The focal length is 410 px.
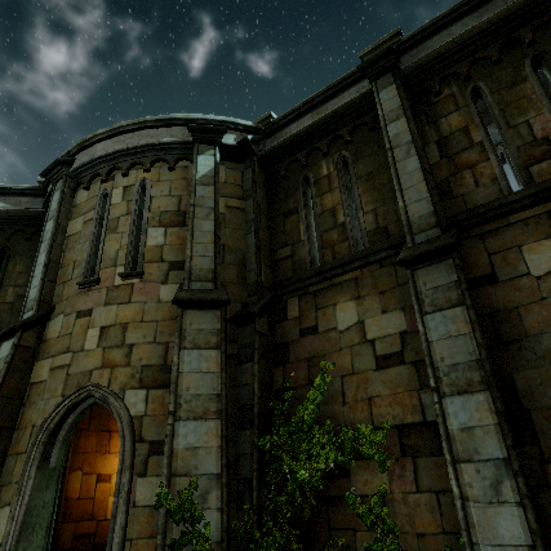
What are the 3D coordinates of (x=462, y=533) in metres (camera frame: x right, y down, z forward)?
(2.04, 2.81, 4.62)

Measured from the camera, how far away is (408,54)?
8.55 m

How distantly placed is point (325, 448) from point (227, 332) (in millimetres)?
2795

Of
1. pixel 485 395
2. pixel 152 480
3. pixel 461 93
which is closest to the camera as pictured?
pixel 485 395

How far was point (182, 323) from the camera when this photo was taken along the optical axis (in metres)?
7.37

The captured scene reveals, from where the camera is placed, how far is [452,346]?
550cm

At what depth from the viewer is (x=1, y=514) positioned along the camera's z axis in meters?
6.88

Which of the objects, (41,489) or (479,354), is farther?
(41,489)

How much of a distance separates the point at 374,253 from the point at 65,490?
36.8 ft

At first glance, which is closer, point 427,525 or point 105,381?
point 427,525

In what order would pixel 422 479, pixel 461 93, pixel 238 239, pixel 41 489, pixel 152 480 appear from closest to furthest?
pixel 422 479, pixel 152 480, pixel 41 489, pixel 461 93, pixel 238 239

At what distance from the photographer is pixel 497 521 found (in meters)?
4.50

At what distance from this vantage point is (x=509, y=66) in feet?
23.6

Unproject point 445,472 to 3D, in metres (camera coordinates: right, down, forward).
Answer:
(2.19, 2.53, 5.42)

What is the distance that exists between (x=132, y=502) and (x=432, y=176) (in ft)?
23.8

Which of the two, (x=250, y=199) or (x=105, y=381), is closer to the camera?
(x=105, y=381)

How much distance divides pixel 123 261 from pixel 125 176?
7.72ft

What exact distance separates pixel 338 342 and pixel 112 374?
408cm

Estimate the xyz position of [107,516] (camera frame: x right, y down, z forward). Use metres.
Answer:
(-5.32, 7.60, 13.19)

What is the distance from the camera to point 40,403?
25.3 feet

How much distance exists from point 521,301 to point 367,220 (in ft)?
10.1

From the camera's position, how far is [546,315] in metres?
5.46

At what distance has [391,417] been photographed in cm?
613
